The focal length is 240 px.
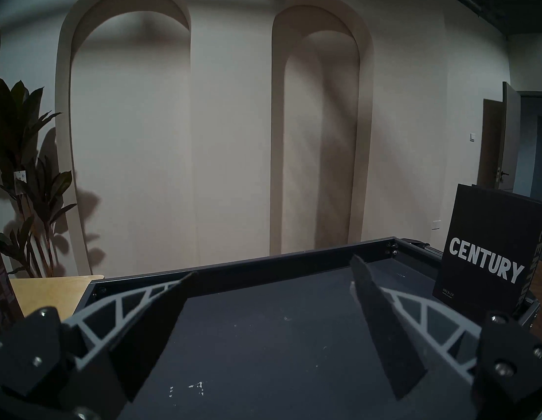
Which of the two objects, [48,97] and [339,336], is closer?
[339,336]

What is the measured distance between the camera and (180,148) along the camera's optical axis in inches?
62.17

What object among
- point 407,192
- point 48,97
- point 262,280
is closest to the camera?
point 262,280

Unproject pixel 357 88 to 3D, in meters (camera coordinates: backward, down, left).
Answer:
(-1.855, -0.985, -0.695)

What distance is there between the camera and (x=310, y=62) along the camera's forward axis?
1.706m

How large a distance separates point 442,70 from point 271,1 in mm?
1588

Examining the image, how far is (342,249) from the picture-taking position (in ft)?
1.731

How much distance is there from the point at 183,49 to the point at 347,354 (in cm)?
181.6

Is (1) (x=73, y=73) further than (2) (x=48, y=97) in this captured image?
Yes

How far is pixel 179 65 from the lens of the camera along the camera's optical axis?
4.798 ft

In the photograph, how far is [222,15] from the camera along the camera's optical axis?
1.299m

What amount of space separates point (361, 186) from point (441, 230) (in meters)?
1.423

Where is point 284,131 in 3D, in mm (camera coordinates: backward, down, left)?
(-1769, -581, -104)

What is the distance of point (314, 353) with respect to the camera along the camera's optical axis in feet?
1.005

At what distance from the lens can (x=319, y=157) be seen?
1894 millimetres

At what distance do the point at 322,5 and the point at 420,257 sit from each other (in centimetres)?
191.6

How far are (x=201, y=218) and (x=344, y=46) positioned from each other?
1.701 metres

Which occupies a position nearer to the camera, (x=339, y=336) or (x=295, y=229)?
(x=339, y=336)

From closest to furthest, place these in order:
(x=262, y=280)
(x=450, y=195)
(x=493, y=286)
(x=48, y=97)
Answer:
(x=493, y=286), (x=262, y=280), (x=48, y=97), (x=450, y=195)

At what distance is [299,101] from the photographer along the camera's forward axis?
1.752 metres

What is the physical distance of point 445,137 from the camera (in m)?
1.999

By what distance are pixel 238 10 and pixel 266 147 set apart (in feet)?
2.831

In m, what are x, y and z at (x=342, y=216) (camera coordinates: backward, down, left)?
(-2.077, 0.059, -0.624)
